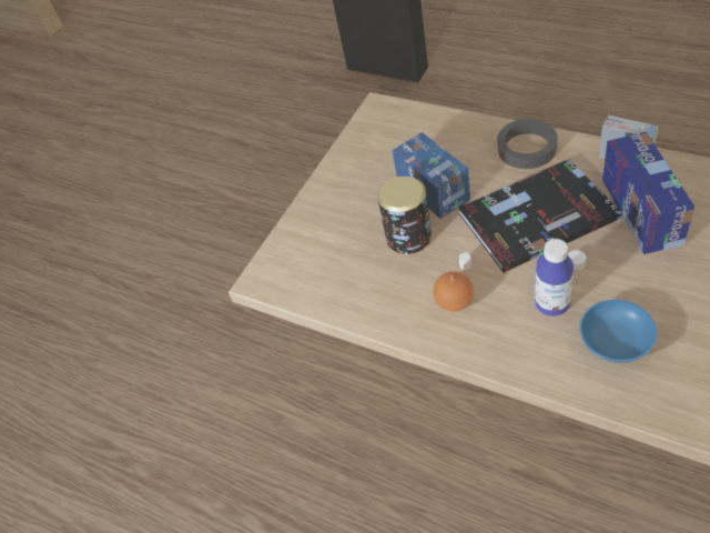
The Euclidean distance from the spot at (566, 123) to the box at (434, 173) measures 127.1cm.
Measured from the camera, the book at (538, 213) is 117.8cm away.
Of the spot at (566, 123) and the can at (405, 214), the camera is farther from the spot at (566, 123).
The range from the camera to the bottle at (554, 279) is 100.6cm.
